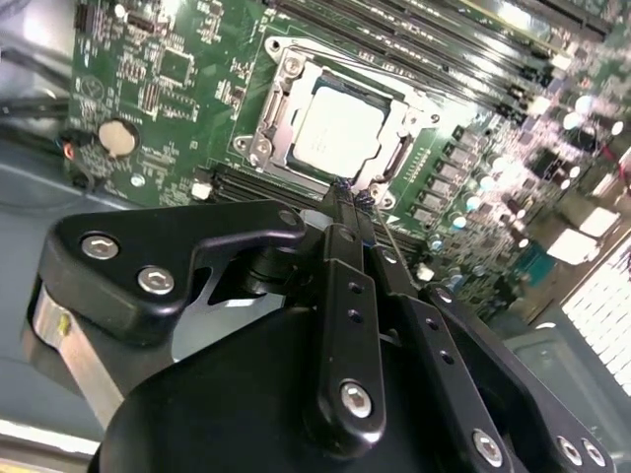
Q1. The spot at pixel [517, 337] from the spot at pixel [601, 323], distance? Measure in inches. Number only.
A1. 1.7

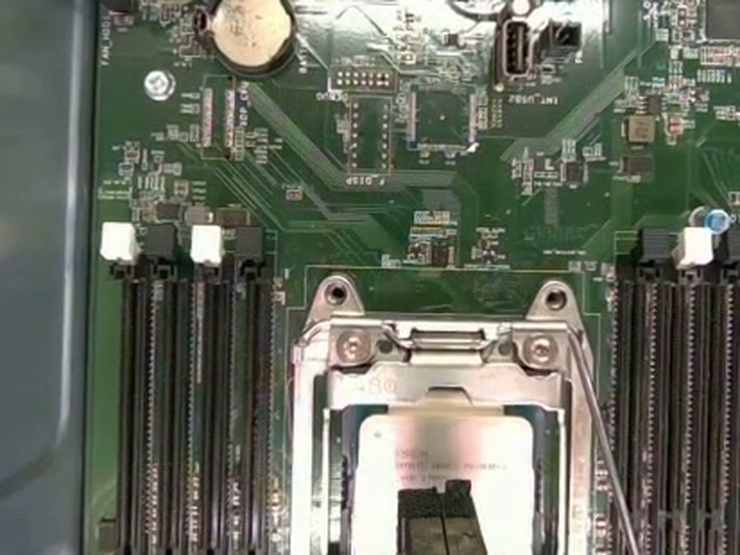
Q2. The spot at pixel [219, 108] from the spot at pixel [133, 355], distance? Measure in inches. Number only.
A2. 2.6

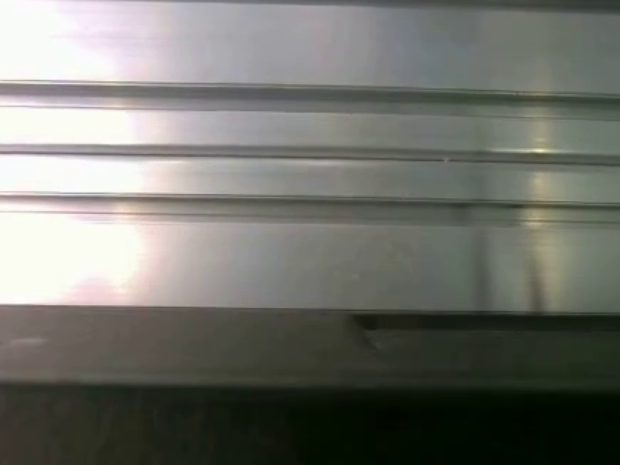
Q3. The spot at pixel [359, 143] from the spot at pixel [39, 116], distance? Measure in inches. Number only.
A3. 4.6

